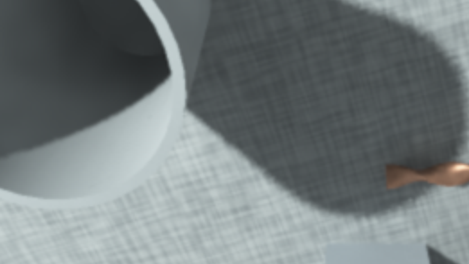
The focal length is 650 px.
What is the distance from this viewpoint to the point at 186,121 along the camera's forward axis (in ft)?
0.894

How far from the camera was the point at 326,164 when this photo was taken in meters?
0.271

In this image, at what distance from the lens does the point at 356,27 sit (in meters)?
0.247

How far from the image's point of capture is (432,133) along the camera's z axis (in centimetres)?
25.9

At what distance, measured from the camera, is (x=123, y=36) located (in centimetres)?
25.8

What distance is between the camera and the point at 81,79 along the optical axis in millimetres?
233

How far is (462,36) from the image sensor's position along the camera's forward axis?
0.241 metres

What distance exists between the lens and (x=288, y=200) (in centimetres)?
28.1

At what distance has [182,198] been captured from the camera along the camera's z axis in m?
0.287
